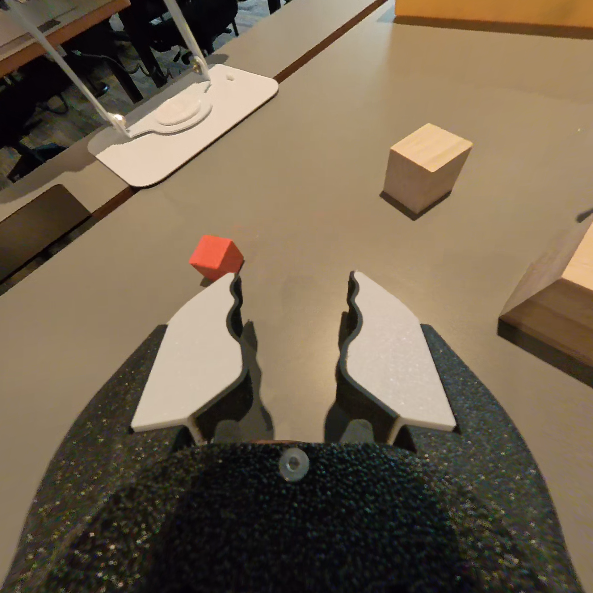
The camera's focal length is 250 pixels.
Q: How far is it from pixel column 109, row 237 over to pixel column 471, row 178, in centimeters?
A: About 33.2cm
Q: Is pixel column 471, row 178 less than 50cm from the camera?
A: Yes
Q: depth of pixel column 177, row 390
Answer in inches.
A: About 2.7in
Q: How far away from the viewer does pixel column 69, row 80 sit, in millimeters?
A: About 1314mm
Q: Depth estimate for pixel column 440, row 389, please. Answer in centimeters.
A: About 7.0cm
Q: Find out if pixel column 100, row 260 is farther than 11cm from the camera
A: Yes
